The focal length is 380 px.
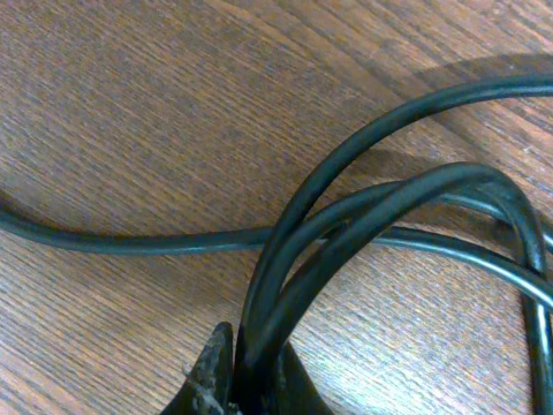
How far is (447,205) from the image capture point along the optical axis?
111mm

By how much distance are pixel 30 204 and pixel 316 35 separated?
0.102 metres

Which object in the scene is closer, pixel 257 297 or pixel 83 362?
pixel 257 297

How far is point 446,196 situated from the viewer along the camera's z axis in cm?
10.7

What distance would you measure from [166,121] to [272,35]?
4.1cm

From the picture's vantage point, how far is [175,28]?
11.1 cm

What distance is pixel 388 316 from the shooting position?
11.3cm

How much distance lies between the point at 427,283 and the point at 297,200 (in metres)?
0.047

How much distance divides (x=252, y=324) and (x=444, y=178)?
0.185 feet

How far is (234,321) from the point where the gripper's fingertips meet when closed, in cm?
2.0

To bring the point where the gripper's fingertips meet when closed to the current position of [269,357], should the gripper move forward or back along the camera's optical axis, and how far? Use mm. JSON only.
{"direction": "back", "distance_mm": 22}

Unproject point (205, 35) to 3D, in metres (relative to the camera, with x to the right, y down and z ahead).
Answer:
(-0.021, -0.052, 0.111)

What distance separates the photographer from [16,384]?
11.6 centimetres

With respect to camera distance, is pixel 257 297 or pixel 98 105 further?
pixel 98 105

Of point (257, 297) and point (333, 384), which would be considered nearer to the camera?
point (257, 297)

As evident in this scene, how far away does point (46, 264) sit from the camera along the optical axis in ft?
0.374

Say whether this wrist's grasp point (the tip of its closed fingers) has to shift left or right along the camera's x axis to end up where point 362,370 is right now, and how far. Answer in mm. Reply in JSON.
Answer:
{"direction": "right", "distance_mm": 31}

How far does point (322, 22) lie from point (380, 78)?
0.024m

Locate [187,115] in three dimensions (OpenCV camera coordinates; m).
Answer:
(-0.027, -0.028, 0.112)

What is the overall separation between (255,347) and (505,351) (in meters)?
0.082

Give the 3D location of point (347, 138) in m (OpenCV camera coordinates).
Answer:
(0.020, -0.020, 0.108)

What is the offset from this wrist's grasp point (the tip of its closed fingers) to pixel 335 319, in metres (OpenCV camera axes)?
(0.023, -0.001, 0.019)

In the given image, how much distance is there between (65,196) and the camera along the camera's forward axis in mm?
113

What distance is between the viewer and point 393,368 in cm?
11.4

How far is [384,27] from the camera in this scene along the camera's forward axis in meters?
0.110
